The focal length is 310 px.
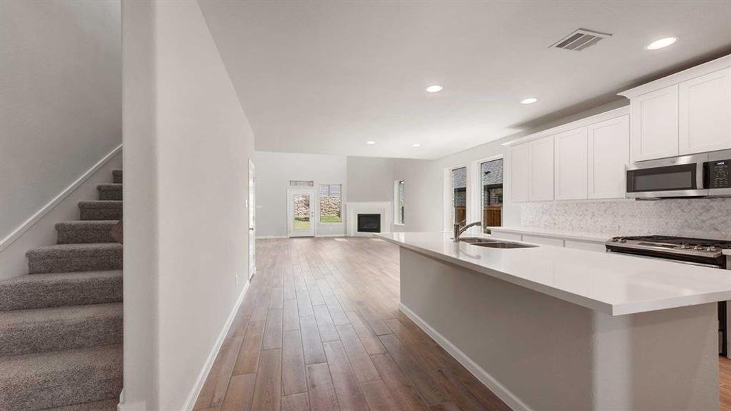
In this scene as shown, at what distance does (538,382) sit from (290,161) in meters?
11.2

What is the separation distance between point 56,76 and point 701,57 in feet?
17.6

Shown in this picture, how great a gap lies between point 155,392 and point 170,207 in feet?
2.81

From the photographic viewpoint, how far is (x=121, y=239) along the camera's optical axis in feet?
5.73

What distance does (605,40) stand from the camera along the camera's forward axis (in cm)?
239

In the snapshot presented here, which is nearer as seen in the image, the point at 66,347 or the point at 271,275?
the point at 66,347

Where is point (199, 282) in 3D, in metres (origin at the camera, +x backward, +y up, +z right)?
(-2.06, -0.52, -1.12)

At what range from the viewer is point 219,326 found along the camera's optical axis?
8.77 feet

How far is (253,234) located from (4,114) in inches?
139

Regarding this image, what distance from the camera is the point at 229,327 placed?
3.03 metres

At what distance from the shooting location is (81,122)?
269 cm

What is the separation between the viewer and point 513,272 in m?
1.45

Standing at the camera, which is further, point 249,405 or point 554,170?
point 554,170

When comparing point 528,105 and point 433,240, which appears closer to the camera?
point 433,240

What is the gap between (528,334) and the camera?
1.73m

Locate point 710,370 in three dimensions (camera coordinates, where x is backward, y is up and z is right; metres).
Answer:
(-1.37, -0.74, 1.54)

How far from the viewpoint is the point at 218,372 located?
7.34ft

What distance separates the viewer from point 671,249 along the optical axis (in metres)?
2.68

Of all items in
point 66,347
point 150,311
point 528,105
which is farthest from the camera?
point 528,105

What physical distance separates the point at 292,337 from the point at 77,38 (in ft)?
10.5

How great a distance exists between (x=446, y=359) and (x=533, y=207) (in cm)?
364

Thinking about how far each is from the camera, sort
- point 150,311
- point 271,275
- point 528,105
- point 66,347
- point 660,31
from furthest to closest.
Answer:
1. point 271,275
2. point 528,105
3. point 660,31
4. point 66,347
5. point 150,311

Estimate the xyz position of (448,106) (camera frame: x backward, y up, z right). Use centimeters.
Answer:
(-396, 128, 107)
